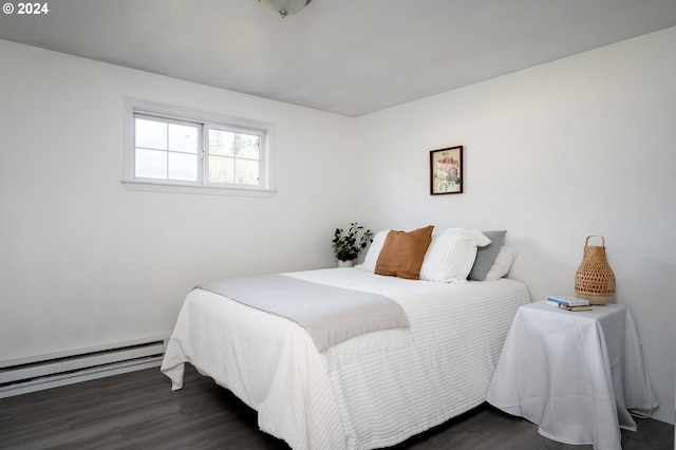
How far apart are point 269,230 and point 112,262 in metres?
1.42

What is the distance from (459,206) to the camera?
360 centimetres

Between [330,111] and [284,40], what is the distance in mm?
1819

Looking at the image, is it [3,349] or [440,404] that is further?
[3,349]

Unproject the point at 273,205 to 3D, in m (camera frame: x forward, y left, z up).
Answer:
(4.05, 0.66, 0.20)

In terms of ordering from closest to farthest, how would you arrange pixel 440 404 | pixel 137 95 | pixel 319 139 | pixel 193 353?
pixel 440 404 → pixel 193 353 → pixel 137 95 → pixel 319 139

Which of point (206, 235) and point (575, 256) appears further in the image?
point (206, 235)

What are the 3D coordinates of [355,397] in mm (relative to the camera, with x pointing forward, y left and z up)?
(1851, -80, -797)

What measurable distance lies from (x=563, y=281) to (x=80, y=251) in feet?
11.7

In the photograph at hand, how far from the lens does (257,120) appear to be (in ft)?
12.9

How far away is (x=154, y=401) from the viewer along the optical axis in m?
2.59

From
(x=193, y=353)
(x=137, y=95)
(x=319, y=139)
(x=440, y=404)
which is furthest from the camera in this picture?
(x=319, y=139)

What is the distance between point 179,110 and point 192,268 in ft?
4.53

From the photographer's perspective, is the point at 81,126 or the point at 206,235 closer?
the point at 81,126

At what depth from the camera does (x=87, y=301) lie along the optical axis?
3037 millimetres

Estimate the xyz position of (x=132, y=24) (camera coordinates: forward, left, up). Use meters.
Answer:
(2.48, 1.27, 1.24)

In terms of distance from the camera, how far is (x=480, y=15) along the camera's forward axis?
7.66ft

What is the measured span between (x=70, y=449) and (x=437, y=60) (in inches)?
131

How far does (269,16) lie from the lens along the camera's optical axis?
7.74ft

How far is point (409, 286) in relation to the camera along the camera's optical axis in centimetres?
268

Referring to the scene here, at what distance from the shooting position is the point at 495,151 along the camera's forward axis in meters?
3.34

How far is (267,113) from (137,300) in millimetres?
2104

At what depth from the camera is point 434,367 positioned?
223 cm
